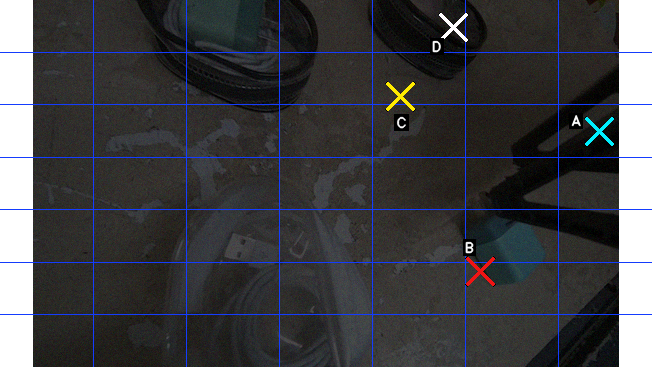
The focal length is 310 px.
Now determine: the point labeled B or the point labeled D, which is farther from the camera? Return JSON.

{"estimate": "point labeled D"}

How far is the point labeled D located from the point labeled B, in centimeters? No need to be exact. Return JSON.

{"estimate_cm": 19}

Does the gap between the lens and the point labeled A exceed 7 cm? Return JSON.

{"estimate": true}

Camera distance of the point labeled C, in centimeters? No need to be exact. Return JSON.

{"estimate_cm": 26}

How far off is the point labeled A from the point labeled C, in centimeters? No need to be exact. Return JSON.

{"estimate_cm": 16}

